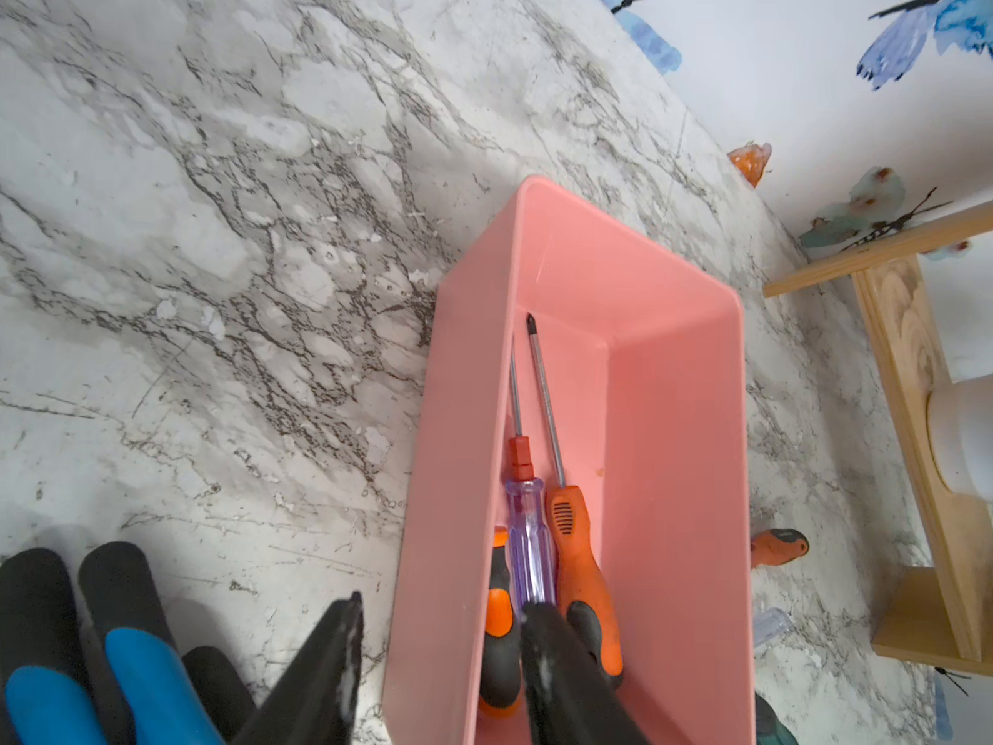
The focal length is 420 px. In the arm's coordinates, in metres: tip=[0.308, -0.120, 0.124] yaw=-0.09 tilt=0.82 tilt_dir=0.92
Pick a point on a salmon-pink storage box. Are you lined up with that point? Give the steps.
Salmon-pink storage box: at (641, 324)
Going straight down, the gripper lands at: (317, 548)
Error right in the picture ≈ 0.161 m
Error up in the picture ≈ 0.108 m
Picture right, in the arm's axes = (cos(yaw), sin(yaw)) = (cos(-0.09), sin(-0.09)) = (0.996, -0.090)
Picture up, in the arm's axes = (-sin(yaw), cos(yaw)) = (0.090, 0.996)
Move = error right × picture right + error up × picture up = 0.161 × (0.996, -0.090) + 0.108 × (0.090, 0.996) = (0.170, 0.093) m
Goal = tip + move = (0.308, -0.120) + (0.170, 0.093) = (0.478, -0.027) m
Distance to move = √(0.170² + 0.093²) = 0.194 m
Lined up (within 0.02 m)? 0.194 ≥ 0.02, so no
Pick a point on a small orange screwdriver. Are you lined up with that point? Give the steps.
Small orange screwdriver: at (587, 605)
Going straight down, the gripper lands at: (317, 548)
Error right in the picture ≈ 0.119 m
Error up in the picture ≈ -0.028 m
Picture right, in the arm's axes = (cos(yaw), sin(yaw)) = (cos(-0.09), sin(-0.09)) = (0.996, -0.090)
Picture up, in the arm's axes = (-sin(yaw), cos(yaw)) = (0.090, 0.996)
Move = error right × picture right + error up × picture up = 0.119 × (0.996, -0.090) + (-0.028) × (0.090, 0.996) = (0.116, -0.039) m
Goal = tip + move = (0.308, -0.120) + (0.116, -0.039) = (0.424, -0.159) m
Distance to move = √(0.116² + (-0.039)²) = 0.122 m
Lined up (within 0.02 m)? 0.122 ≥ 0.02, so no
